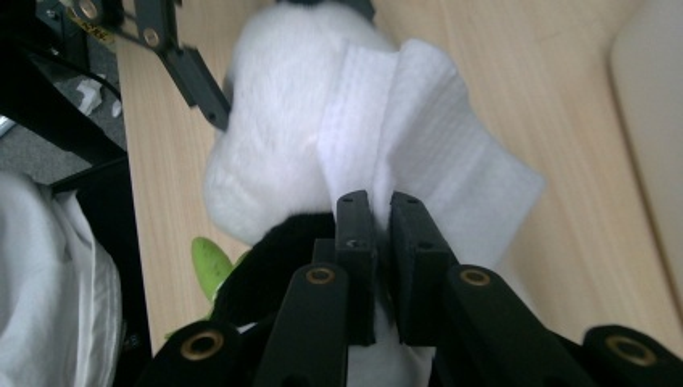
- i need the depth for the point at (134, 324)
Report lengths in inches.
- 13.2 inches
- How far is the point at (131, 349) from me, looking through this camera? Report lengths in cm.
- 32.9 centimeters
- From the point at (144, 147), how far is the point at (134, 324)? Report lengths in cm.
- 18.2 centimeters
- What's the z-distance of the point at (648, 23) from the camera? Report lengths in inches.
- 7.8 inches
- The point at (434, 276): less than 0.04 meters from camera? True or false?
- False
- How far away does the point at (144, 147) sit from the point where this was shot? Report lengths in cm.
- 26.8 centimeters
